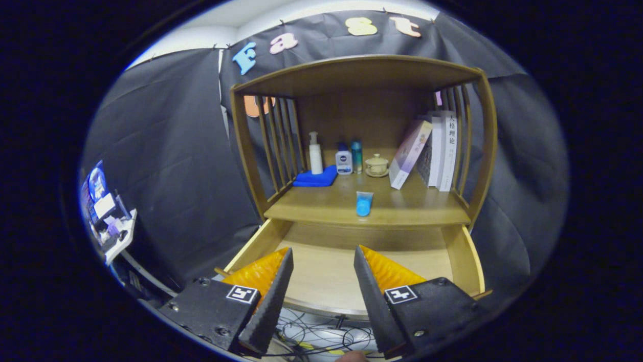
Operator: Given the spot at <406, 182> and the blue tube located at <363, 203>, return the one closer to the camera.
Robot: The blue tube located at <363, 203>
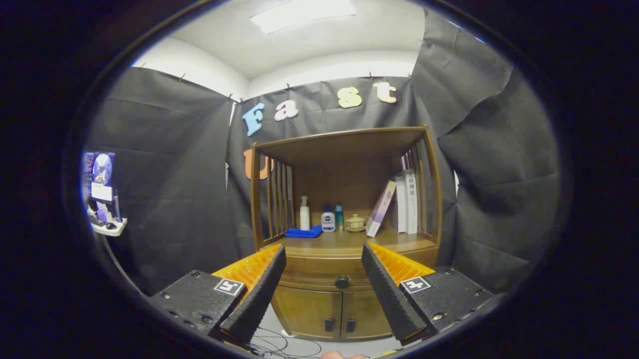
Operator: Given the spot at <320, 127> and the drawer located at <324, 271>, return the one closer to the camera.
Robot: The drawer located at <324, 271>
